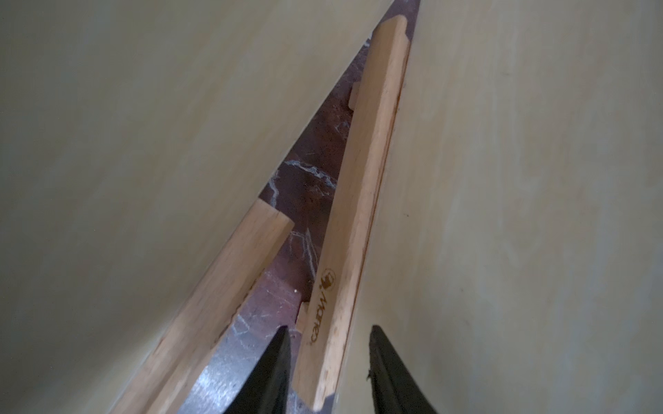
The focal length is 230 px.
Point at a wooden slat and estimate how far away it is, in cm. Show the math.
Pixel: (160, 387)
Endpoints: (184, 305), (224, 331)
Span in pixels = √((224 − 184)² + (331 − 305)²) = 48 px
True span ≈ 2.0 cm
Distance = focal length × true span ÷ span in pixels = 230 × 2.0 ÷ 48 = 9.6 cm
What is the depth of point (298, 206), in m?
0.167
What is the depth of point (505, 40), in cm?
9.6
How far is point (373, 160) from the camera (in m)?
0.123
